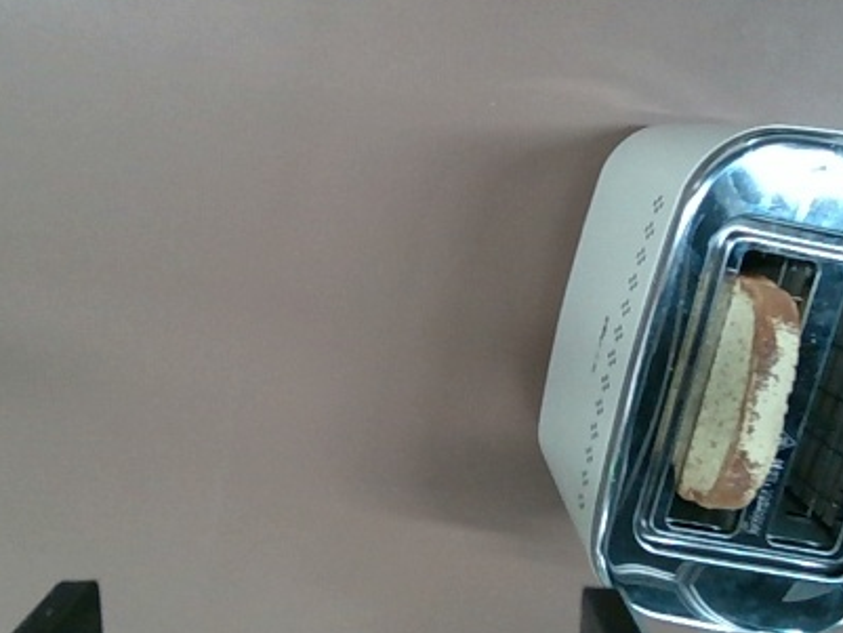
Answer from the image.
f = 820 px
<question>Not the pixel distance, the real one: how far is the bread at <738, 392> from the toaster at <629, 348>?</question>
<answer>6.2 cm</answer>
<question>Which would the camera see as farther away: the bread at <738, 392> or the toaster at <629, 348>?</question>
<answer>The toaster</answer>
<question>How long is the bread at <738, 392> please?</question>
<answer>10.2 cm</answer>
